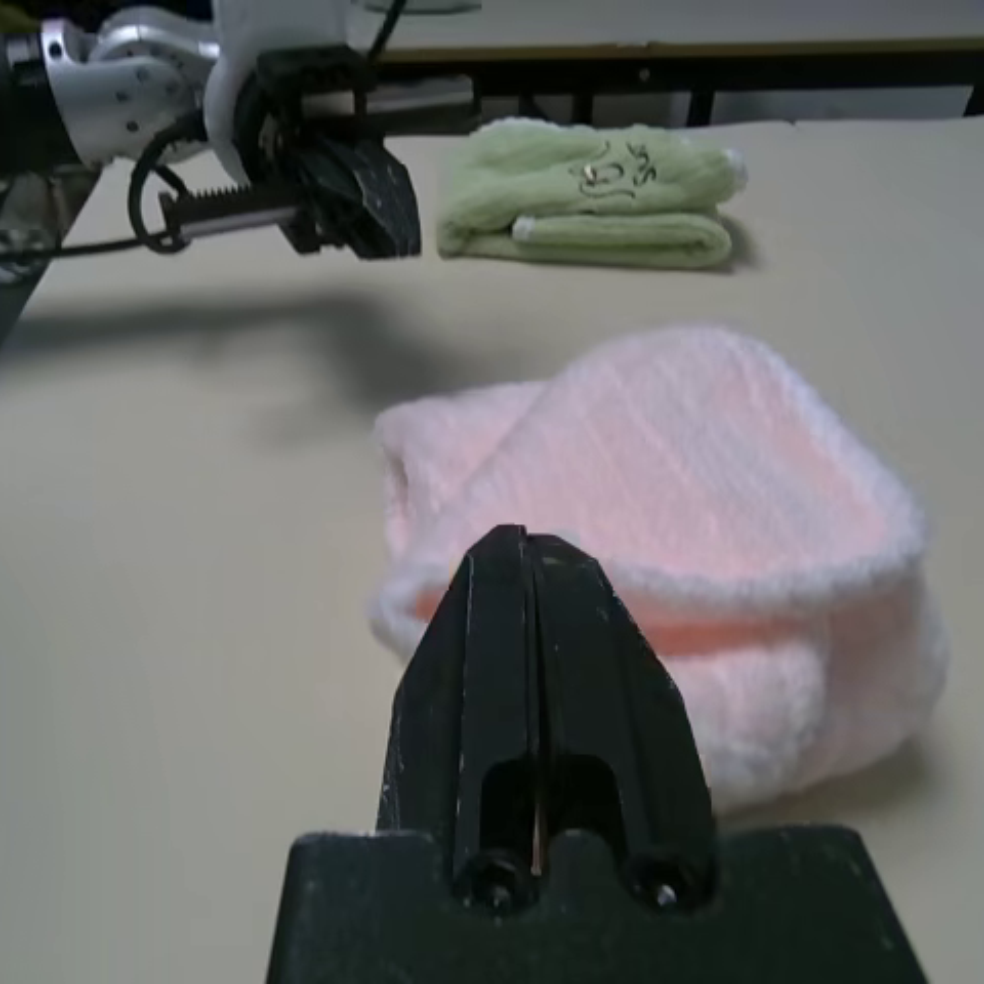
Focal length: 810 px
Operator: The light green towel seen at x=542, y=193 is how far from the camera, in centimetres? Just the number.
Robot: 47.0
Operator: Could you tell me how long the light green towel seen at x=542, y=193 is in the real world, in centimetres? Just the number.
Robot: 16.4
